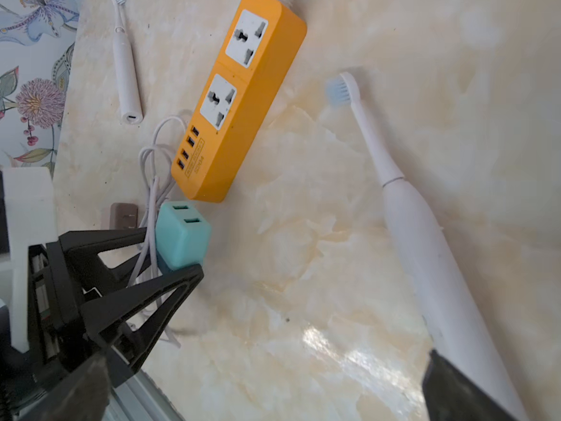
Input: In the camera image, with column numbers increasing leftward, does the teal adapter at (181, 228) have a larger or smaller column number than the gripper?
Output: Larger.
Input: In standard image coordinates, where y grows downward, which of the orange power strip or the teal adapter has the smaller y value?
Output: The orange power strip.
Input: Scanning the photo from top to bottom, which of the orange power strip or the teal adapter would you reach last?
Output: The teal adapter.
